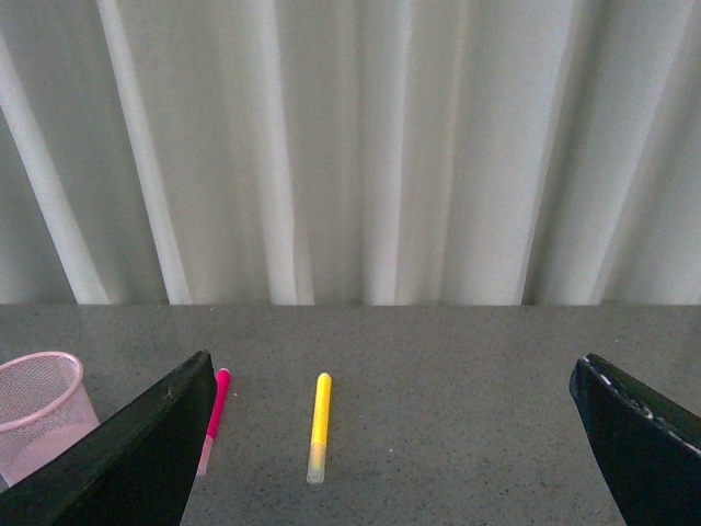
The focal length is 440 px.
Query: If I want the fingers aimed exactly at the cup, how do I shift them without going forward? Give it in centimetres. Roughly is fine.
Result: left: 24, down: 20
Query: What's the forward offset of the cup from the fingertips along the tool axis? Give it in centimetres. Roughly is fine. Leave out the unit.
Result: 16
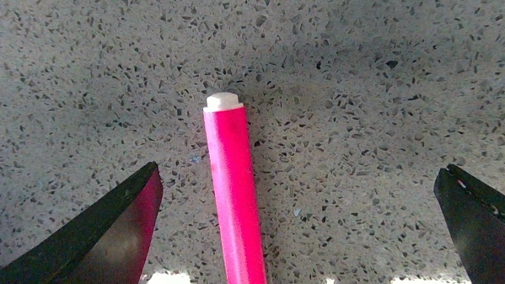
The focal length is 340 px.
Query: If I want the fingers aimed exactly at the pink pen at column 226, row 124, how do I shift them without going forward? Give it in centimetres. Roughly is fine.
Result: left: 2, up: 0
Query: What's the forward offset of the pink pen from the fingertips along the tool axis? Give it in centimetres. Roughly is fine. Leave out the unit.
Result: 2
